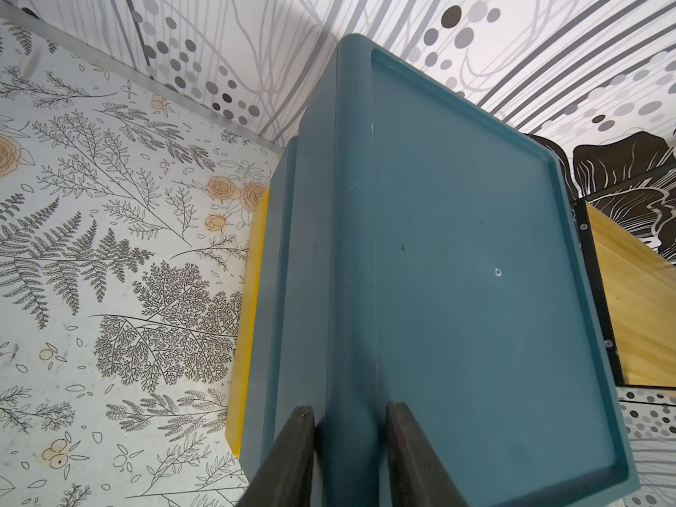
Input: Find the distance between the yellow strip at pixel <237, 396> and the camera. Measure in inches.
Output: 8.9 inches
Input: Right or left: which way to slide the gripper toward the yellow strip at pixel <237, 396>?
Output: left
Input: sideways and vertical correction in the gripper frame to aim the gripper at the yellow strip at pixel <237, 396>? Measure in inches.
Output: left 3.4 inches, down 4.2 inches
